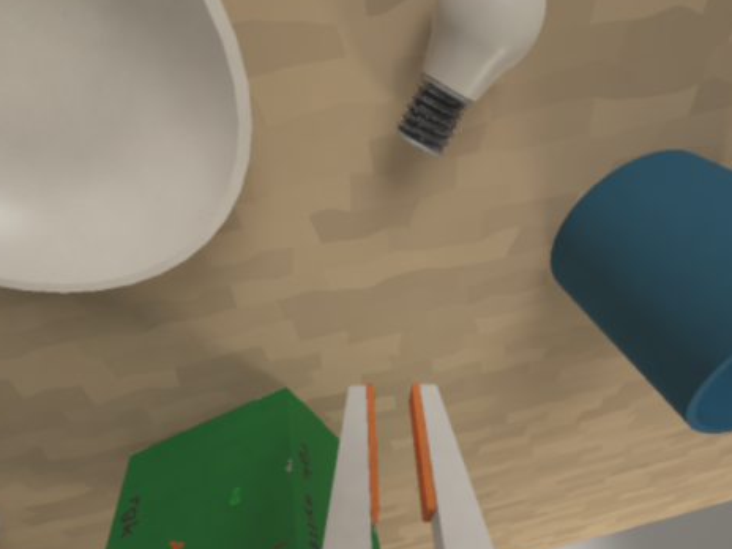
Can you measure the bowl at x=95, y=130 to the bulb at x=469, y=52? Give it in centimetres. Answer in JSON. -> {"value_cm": 10.0}
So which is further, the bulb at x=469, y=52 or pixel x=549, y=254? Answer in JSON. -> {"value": "pixel x=549, y=254"}
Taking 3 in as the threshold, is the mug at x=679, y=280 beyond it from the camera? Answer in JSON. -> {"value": true}
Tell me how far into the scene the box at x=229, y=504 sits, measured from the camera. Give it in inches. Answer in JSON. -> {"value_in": 6.3}
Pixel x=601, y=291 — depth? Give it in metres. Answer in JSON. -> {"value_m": 0.149}
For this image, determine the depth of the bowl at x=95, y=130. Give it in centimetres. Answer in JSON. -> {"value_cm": 11.0}
